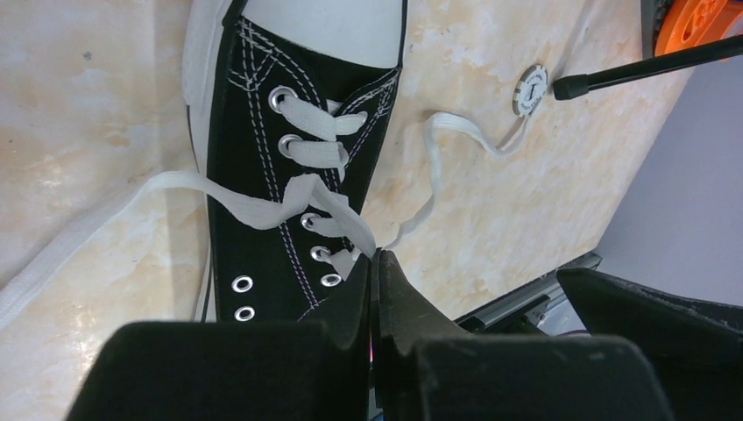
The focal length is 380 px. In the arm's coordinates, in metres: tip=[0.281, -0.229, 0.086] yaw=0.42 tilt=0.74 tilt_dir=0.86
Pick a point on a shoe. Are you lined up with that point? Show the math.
Shoe: at (293, 65)
Going straight down, the gripper lands at: (344, 233)
Gap right in the picture ≈ -0.013 m
Gap up in the picture ≈ 0.071 m
Picture right, in the arm's axes = (cos(yaw), sin(yaw)) = (cos(0.42), sin(0.42)) = (0.913, 0.408)
Picture up, in the arm's axes = (-sin(yaw), cos(yaw)) = (-0.408, 0.913)
Move = gap right × picture right + gap up × picture up = -0.013 × (0.913, 0.408) + 0.071 × (-0.408, 0.913) = (-0.041, 0.060) m
Goal = tip + move = (0.281, -0.229) + (-0.041, 0.060) = (0.240, -0.169) m
Distance to move = √((-0.041)² + 0.060²) = 0.073 m
Lined up (within 0.02 m)? 0.073 ≥ 0.02, so no
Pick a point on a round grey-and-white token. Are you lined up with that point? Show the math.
Round grey-and-white token: at (530, 92)
Going straight down, the gripper lands at: (344, 233)
Gap right in the picture ≈ 0.204 m
Gap up in the picture ≈ 0.016 m
Picture right, in the arm's axes = (cos(yaw), sin(yaw)) = (cos(0.42), sin(0.42)) = (0.913, 0.408)
Picture up, in the arm's axes = (-sin(yaw), cos(yaw)) = (-0.408, 0.913)
Move = gap right × picture right + gap up × picture up = 0.204 × (0.913, 0.408) + 0.016 × (-0.408, 0.913) = (0.180, 0.098) m
Goal = tip + move = (0.281, -0.229) + (0.180, 0.098) = (0.461, -0.131) m
Distance to move = √(0.180² + 0.098²) = 0.205 m
Lined up (within 0.02 m)? 0.205 ≥ 0.02, so no
